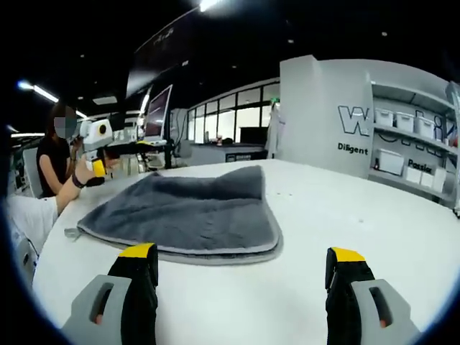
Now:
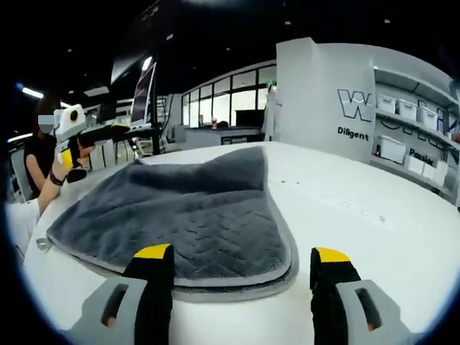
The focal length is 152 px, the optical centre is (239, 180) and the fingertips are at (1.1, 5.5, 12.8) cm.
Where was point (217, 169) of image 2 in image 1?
[226, 183]
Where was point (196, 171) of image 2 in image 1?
[211, 183]
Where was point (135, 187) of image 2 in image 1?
[159, 194]
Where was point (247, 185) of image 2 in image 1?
[249, 195]
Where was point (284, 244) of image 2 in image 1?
[274, 234]
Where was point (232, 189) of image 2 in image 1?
[237, 197]
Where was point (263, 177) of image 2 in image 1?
[261, 190]
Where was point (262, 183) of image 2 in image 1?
[261, 194]
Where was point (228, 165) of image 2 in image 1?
[235, 180]
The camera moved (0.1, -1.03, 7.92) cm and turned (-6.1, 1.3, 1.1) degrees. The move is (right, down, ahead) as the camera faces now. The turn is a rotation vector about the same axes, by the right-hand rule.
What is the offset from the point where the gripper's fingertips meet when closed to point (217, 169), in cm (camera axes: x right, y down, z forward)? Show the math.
Match in image 1: (226, 183)
Lens distortion: small
Without the rotation = (226, 183) rotated by (6.1, -1.3, -1.1) degrees = (222, 167)
Parallax in x = 222 - 217 = 5 px, too small to triangulate
Estimated depth: about 24.4 cm
Right of the camera = (x - centre x) * depth / focal length = (217 - 239) * 24.4 / 152 = -3.5 cm
Down from the camera = (y - centre y) * depth / focal length = (169 - 180) * 24.4 / 152 = -1.8 cm
From the fingertips = (right, down, depth) - fingertips = (-3.5, -1.8, 24.4) - (1.1, 5.5, 12.8) = (-4.6, -7.3, 11.6) cm
Would the fingertips close on that exact spot? no
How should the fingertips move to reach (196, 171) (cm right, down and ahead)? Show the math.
Match in image 1: (211, 183)
Lens distortion: too large to triangulate
Estimated depth: about 24.9 cm
Right of the camera = (x - centre x) * depth / focal length = (196 - 239) * 24.9 / 152 = -7.0 cm
Down from the camera = (y - centre y) * depth / focal length = (171 - 180) * 24.9 / 152 = -1.5 cm
From the fingertips = (right, down, depth) - fingertips = (-7.0, -1.5, 24.9) - (1.1, 5.5, 12.8) = (-8.1, -7.0, 12.1) cm
Would the fingertips close on that exact spot? no
